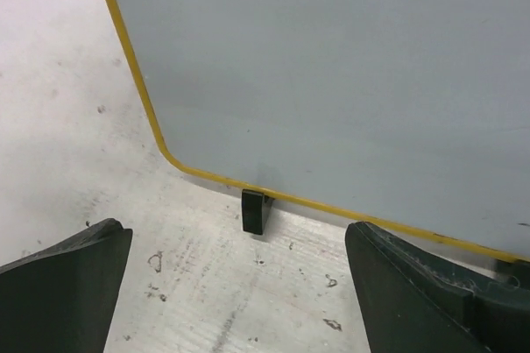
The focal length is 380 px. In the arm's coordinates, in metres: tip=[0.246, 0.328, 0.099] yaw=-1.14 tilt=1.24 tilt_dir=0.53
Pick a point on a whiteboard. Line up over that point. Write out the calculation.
Whiteboard: at (395, 95)
Going straight down, the gripper lands at: (281, 261)
Error right in the picture ≈ 0.065 m
Error up in the picture ≈ 0.050 m
Picture right, in the arm's axes = (cos(yaw), sin(yaw)) = (cos(-1.14), sin(-1.14)) = (0.418, -0.909)
Picture up, in the arm's axes = (-sin(yaw), cos(yaw)) = (0.909, 0.418)
Move = error right × picture right + error up × picture up = 0.065 × (0.418, -0.909) + 0.050 × (0.909, 0.418) = (0.073, -0.038) m
New position = tip + move = (0.246, 0.328) + (0.073, -0.038) = (0.319, 0.290) m
Length of the move = √(0.073² + (-0.038)²) = 0.082 m
Lined up before the move (within 0.02 m)? 0.082 ≥ 0.02, so no
